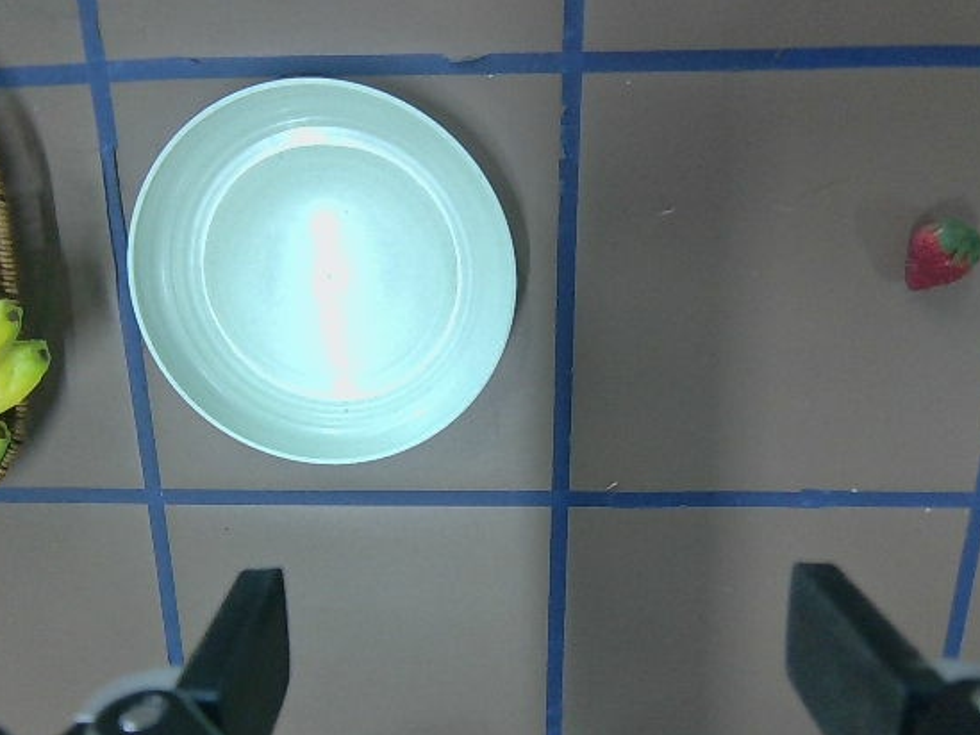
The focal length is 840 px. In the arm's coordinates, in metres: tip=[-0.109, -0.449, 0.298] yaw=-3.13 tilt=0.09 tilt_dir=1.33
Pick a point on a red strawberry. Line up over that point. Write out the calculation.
Red strawberry: at (945, 252)
Spot straight below the gripper: (522, 290)
Error right in the image ≈ 0.204 m
Error up in the image ≈ 0.023 m
Image right, in the arm's axes = (cos(yaw), sin(yaw)) = (cos(-3.13), sin(-3.13)) = (-1.000, -0.012)
Image up, in the arm's axes = (-sin(yaw), cos(yaw)) = (0.012, -1.000)
Move = error right × image right + error up × image up = 0.204 × (-1.000, -0.012) + 0.023 × (0.012, -1.000) = (-0.204, -0.025) m
Goal = tip + move = (-0.109, -0.449) + (-0.204, -0.025) = (-0.313, -0.474) m
Length of the move = √((-0.204)² + (-0.025)²) = 0.206 m
Lined up already (within 0.02 m)? 0.206 ≥ 0.02, so no
